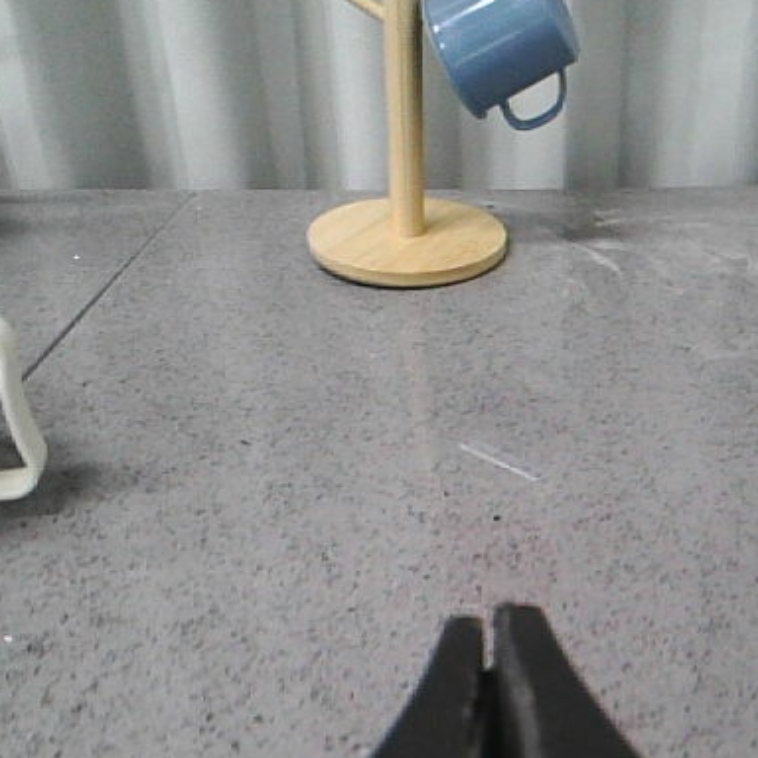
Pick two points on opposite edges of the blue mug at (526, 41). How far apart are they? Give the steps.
Physical span ≈ 7.4 cm
Opposite edges: (448, 76), (571, 22)
Apparent span = √((571 - 448)² + (76 - 22)²) = 134 px
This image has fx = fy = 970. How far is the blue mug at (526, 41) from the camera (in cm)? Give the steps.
Depth = focal length × physical span / apparent span = 970 × 7.4 / 134 = 53.6 cm
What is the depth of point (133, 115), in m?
0.752
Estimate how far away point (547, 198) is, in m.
0.713
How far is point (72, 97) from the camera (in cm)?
73.4
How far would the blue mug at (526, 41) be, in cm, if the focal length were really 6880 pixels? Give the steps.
Depth = focal length × physical span / apparent span = 6880 × 7.4 / 134 = 379.9 cm
